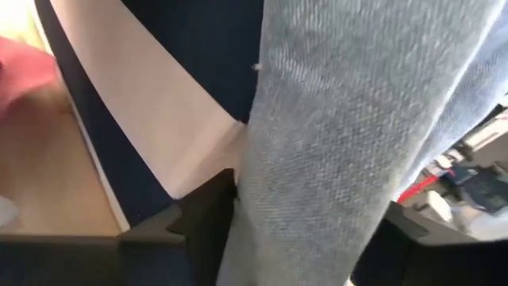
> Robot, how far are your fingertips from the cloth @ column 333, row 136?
About 1.9 in straight-line.
